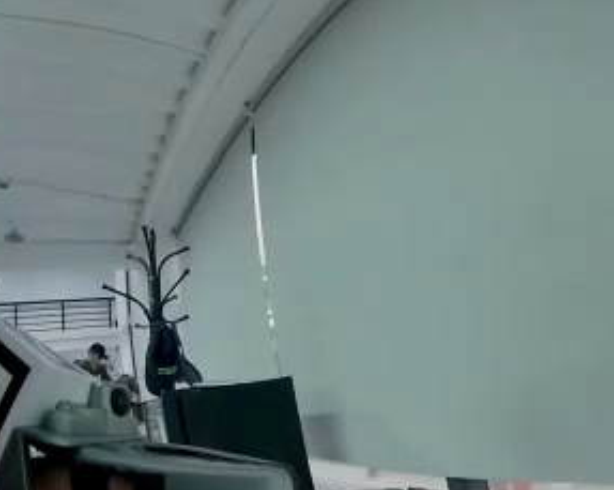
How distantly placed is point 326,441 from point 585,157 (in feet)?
4.20

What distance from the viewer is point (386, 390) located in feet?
2.99

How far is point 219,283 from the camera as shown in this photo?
217.9 centimetres

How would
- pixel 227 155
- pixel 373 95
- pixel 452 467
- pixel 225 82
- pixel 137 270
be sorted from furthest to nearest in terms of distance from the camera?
pixel 137 270
pixel 227 155
pixel 225 82
pixel 373 95
pixel 452 467

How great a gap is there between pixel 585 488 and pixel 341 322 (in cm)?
99.8

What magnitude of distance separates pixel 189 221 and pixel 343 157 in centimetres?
204.7

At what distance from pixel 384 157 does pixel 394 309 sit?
485mm

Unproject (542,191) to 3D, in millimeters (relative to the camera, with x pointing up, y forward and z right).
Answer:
(148, 603, 499)

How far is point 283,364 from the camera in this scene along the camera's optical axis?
1.44m

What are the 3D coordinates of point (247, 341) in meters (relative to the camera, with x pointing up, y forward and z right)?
(-0.510, 1.779, -0.343)

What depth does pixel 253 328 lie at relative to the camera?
1.71 meters

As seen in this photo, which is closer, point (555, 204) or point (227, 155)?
point (555, 204)

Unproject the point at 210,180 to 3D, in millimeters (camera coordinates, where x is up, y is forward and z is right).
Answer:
(471, 2506, -699)

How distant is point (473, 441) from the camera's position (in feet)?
2.08

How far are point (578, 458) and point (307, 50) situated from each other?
1896 mm

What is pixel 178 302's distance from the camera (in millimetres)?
3090

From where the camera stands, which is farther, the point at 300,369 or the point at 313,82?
the point at 313,82

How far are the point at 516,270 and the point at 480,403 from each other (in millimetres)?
345

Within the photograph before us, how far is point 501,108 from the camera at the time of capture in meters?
0.72

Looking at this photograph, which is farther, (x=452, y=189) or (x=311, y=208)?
(x=311, y=208)

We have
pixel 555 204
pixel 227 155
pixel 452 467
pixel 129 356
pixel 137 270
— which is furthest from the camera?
pixel 129 356

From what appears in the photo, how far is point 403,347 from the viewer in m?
0.87

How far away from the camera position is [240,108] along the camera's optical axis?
206.3 centimetres
